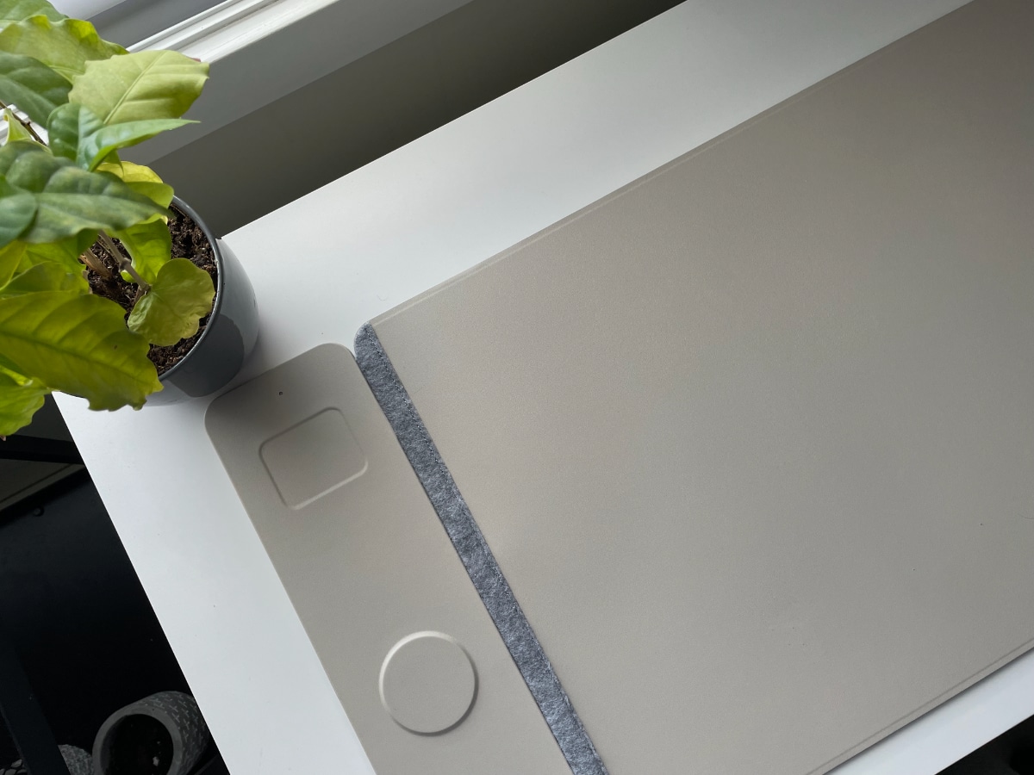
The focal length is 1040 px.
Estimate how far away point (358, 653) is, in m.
0.62
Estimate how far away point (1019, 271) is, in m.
0.67
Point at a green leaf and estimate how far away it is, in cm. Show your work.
Position in the image: (97, 134)
Edges: (50, 134), (195, 122)
Size in the image = √((195 − 50)² + (134 − 122)²) = 145 px
Real size ≈ 6.4 cm
Depth = focal length × real size / size in the image = 1040 × 6.4 / 145 = 45.9 cm
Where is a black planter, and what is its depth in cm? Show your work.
Position in the image: (217, 332)
Edges: (196, 397), (232, 252)
Size in the image = √((232 − 196)² + (397 − 252)²) = 149 px
Real size ≈ 8.9 cm
Depth = focal length × real size / size in the image = 1040 × 8.9 / 149 = 62.1 cm
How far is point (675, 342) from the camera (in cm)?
65.8
